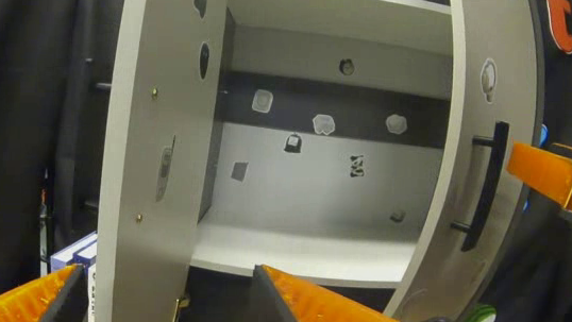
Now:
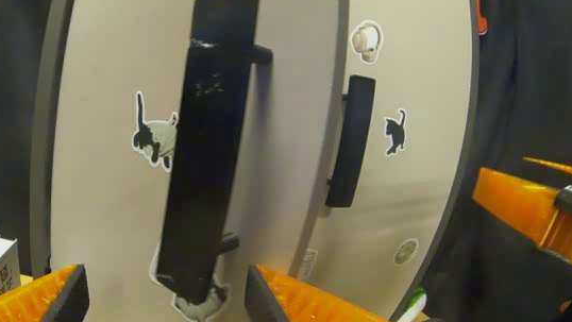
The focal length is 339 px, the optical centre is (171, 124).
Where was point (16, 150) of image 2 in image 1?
hidden
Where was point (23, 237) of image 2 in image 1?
hidden
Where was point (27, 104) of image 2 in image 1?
hidden
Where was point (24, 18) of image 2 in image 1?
hidden
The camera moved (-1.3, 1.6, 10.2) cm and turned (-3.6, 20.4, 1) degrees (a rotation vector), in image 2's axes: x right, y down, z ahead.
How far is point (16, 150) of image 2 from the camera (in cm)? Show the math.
In image 1: hidden, so can't triangulate
Estimated depth: about 66.4 cm
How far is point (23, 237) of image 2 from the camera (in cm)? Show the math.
In image 1: hidden, so can't triangulate
Estimated depth: about 69.4 cm
